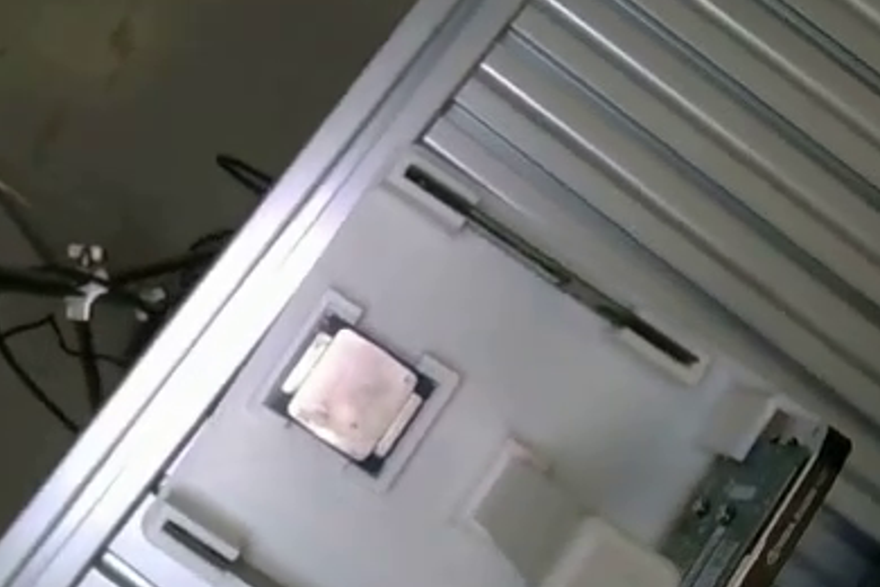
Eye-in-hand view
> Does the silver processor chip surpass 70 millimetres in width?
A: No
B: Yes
A
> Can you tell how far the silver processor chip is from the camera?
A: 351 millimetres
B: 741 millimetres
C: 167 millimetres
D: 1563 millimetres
A
